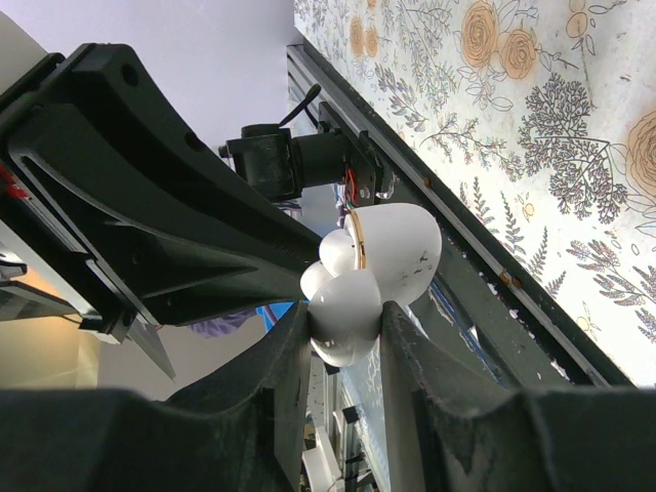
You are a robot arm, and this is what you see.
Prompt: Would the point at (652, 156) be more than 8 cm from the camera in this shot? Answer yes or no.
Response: Yes.

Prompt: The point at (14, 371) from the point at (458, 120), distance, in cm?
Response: Around 368.2 cm, point to point.

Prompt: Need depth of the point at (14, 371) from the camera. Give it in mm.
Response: Approximately 3091 mm.

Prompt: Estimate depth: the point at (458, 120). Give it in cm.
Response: Looks like 32.0 cm.

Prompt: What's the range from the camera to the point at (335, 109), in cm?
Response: Roughly 56.8 cm from the viewpoint.

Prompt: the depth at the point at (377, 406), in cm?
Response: About 66.5 cm.

